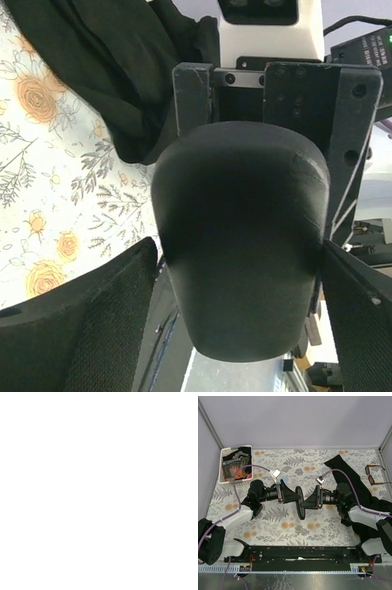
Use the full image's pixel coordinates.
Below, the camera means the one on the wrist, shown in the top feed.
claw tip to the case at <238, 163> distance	5 centimetres
